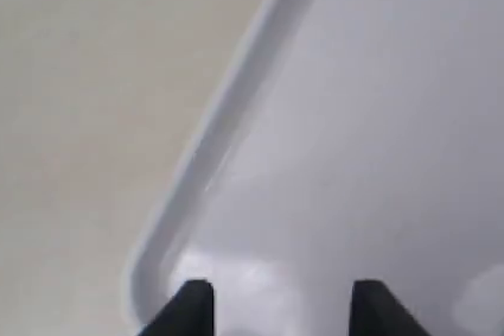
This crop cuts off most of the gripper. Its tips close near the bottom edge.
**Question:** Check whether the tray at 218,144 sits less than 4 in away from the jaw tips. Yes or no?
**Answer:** no

